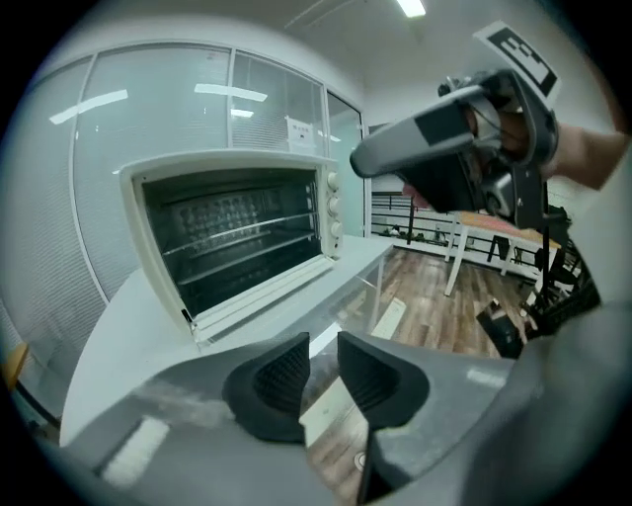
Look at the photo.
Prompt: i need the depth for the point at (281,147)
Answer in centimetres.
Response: around 108.5 centimetres

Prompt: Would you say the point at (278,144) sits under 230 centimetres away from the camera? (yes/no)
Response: yes

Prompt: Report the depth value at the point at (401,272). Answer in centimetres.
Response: around 161.2 centimetres

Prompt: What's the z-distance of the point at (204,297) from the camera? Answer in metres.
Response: around 0.210 metres

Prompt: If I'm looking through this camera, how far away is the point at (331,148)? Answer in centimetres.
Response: around 148.4 centimetres

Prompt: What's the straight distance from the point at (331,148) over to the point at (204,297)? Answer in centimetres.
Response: around 184.8 centimetres

